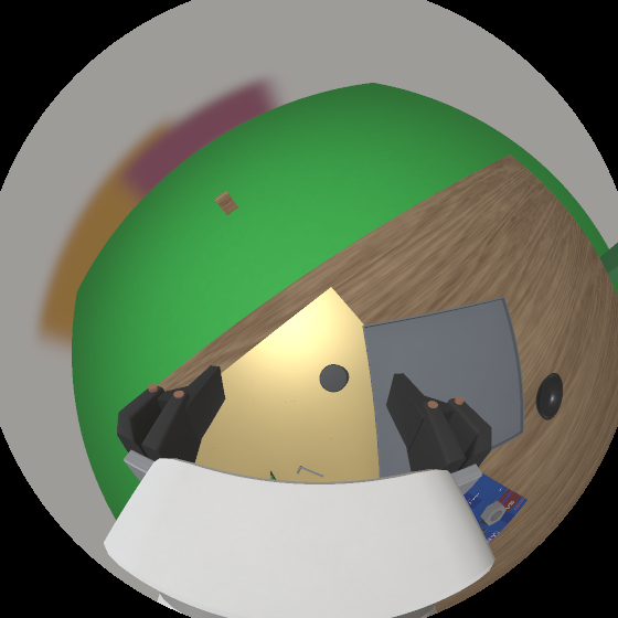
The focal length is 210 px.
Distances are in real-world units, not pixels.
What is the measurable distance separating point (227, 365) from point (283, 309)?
13.2 cm

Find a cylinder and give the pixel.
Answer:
[333,377]

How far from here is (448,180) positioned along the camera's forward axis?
128.0cm

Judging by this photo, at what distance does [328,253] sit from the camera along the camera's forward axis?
129.8cm

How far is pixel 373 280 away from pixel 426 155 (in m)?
2.179

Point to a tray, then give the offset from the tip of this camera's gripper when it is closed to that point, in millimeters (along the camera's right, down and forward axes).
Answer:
[447, 370], offset (195, 43, 134)

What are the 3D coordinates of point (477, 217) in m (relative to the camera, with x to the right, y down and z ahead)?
(0.340, -0.184, 0.288)

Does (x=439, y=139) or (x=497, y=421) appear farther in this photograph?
(x=439, y=139)

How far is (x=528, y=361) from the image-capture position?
0.194m

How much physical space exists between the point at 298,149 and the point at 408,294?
2341mm

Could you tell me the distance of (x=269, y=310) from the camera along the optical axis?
32.5 centimetres

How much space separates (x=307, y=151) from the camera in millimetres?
1757

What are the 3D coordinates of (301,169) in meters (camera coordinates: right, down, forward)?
(-0.069, -1.338, 1.658)

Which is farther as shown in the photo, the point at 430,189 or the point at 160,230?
the point at 160,230

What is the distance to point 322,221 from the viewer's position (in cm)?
139.1

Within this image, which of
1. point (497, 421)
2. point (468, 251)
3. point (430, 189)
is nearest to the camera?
point (497, 421)

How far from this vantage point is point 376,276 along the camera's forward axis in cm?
30.2

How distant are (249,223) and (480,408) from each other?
176.6 centimetres

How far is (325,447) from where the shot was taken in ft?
0.797
